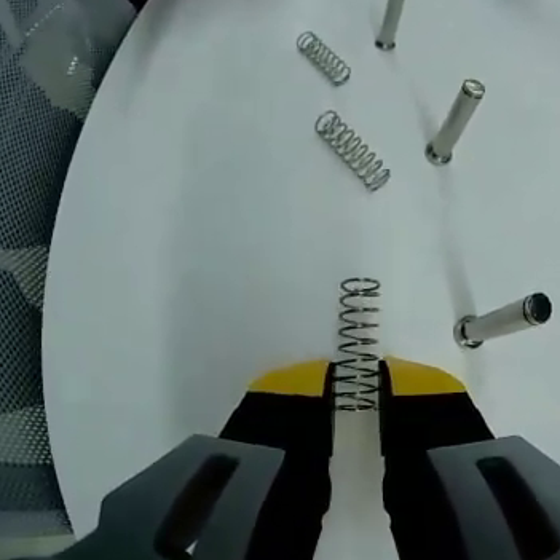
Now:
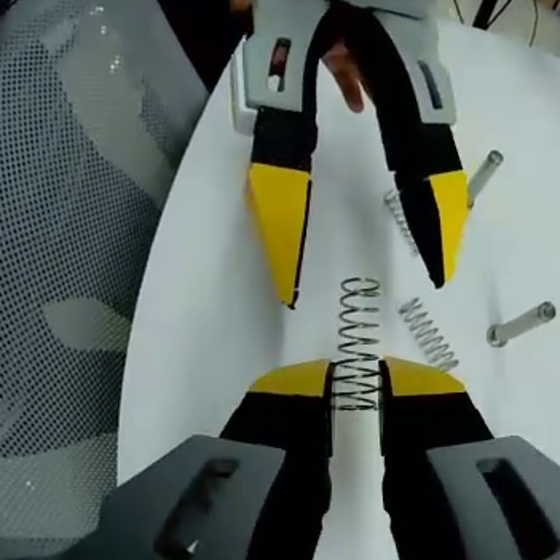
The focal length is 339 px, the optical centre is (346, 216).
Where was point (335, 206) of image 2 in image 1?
[249, 75]
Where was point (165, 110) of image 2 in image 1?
[96, 41]
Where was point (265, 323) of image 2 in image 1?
[181, 178]
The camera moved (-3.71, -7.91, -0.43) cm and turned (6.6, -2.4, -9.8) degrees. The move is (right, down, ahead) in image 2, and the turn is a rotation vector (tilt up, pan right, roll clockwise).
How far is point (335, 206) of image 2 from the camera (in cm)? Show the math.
Match in image 1: (249, 75)
Lens distortion: too large to triangulate
Depth ~ 24.2 cm
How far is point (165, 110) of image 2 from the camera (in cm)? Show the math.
Match in image 1: (96, 41)
Lens distortion: too large to triangulate
Depth ~ 24.4 cm
